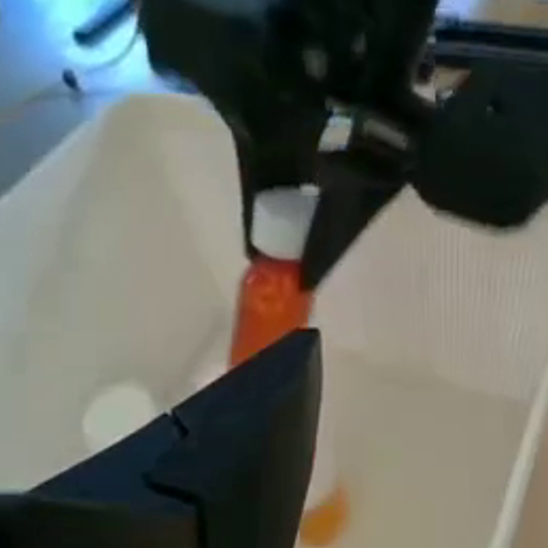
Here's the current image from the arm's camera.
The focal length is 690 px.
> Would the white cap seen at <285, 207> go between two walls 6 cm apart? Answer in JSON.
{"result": true}
